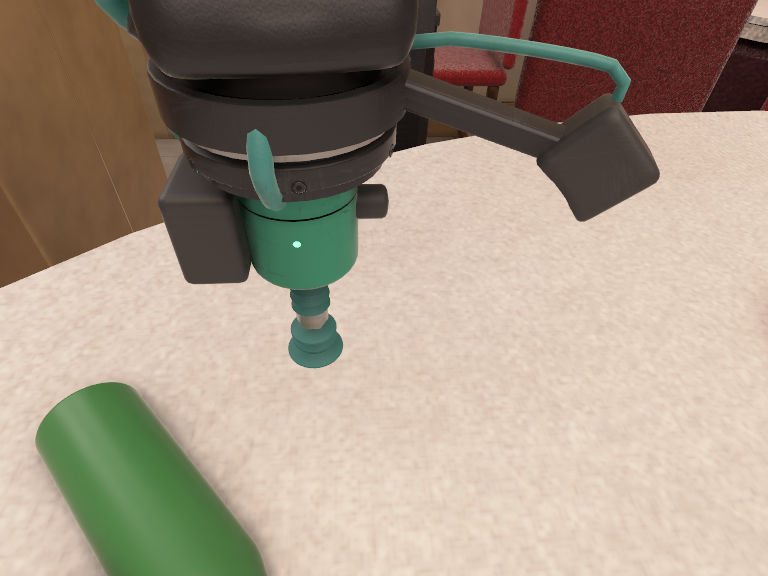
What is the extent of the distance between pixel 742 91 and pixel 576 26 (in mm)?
788

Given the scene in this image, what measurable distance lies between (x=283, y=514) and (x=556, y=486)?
0.157m

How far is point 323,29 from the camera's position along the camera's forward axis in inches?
3.94

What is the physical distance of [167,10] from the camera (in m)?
0.093

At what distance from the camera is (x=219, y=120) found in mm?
106

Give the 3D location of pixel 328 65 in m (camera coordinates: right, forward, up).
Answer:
(-0.012, 0.104, 0.050)

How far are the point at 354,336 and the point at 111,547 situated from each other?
18.8 cm

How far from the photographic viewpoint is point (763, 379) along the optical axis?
0.334 m

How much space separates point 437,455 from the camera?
11.20 inches

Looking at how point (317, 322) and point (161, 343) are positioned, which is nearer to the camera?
point (317, 322)

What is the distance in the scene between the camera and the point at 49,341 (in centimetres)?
33.7

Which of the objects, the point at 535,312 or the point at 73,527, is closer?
the point at 73,527

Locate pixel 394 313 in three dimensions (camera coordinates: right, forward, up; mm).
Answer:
(8, 369, -20)

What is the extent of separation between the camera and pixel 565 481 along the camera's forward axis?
275 millimetres

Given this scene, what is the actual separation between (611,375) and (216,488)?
270mm

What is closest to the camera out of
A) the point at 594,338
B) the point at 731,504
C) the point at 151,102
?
the point at 731,504

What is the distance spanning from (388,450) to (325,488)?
0.043 metres

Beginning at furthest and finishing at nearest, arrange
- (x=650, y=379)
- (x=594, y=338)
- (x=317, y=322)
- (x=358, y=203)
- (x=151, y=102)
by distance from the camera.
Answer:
(x=151, y=102), (x=594, y=338), (x=650, y=379), (x=317, y=322), (x=358, y=203)

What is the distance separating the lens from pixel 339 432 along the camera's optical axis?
0.293 meters

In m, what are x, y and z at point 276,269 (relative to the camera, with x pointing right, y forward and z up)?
(-0.036, 0.157, 0.006)

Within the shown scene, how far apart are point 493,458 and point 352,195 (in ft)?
0.669

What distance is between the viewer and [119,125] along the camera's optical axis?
1262mm

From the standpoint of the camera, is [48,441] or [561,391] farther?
[561,391]
